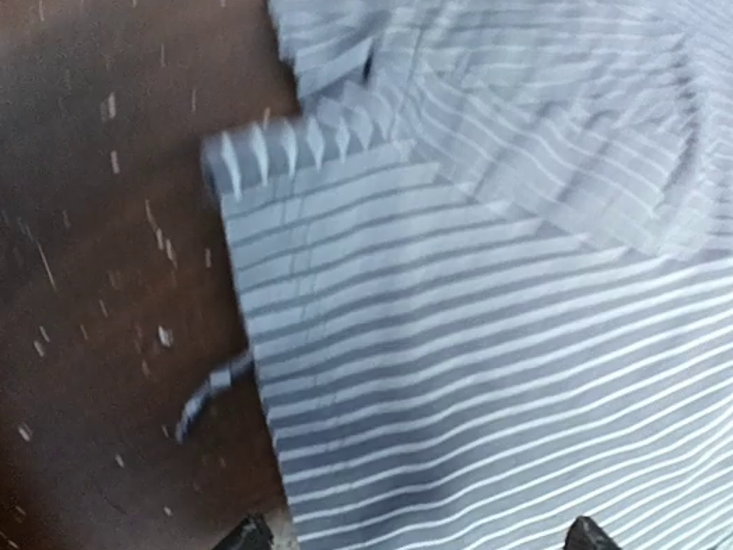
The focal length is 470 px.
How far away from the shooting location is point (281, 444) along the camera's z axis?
0.399ft

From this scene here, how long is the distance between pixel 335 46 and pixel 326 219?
0.053 metres

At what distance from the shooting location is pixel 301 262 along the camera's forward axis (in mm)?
125

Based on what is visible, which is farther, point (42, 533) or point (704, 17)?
point (704, 17)

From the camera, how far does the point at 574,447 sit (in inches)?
5.06

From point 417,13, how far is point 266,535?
151mm

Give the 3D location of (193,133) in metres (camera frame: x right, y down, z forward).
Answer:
(-0.050, -0.040, 0.125)

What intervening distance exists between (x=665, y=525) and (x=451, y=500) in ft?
0.289

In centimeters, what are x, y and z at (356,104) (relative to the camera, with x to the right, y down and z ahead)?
(-0.4, -4.9, 12.9)

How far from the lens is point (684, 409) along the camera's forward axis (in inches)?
5.22

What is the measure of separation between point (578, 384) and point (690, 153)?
0.096m

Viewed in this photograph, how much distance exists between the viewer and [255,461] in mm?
121

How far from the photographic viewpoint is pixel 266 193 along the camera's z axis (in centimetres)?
12.6

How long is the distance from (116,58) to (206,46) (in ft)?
0.098

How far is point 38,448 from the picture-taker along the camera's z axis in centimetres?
11.5

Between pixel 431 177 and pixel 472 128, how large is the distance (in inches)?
0.80

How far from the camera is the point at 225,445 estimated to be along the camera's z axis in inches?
4.74

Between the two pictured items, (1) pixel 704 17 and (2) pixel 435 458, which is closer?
(2) pixel 435 458

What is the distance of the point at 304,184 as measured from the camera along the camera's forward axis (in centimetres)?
12.7

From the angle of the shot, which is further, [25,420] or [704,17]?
[704,17]

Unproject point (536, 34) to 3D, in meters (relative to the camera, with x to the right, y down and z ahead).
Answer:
(0.055, -0.081, 0.136)
